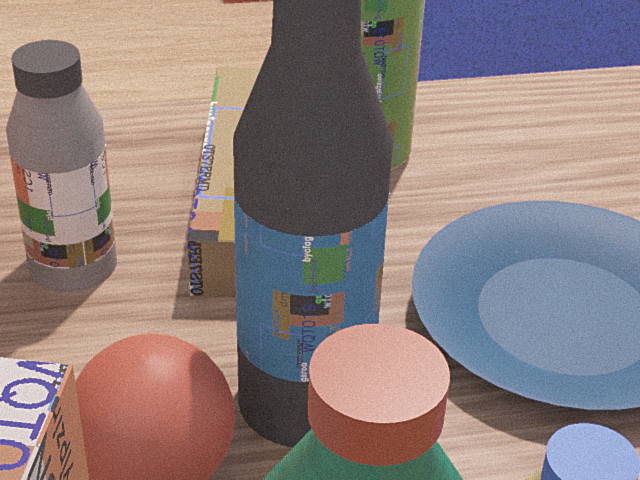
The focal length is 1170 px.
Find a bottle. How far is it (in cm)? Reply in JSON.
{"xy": [60, 170], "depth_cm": 53.1}
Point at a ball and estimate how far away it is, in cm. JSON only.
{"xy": [154, 411], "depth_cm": 43.3}
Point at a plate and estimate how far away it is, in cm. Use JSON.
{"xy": [538, 300], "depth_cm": 57.4}
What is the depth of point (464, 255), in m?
0.59
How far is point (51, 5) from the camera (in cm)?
253.6
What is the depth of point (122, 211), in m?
0.63
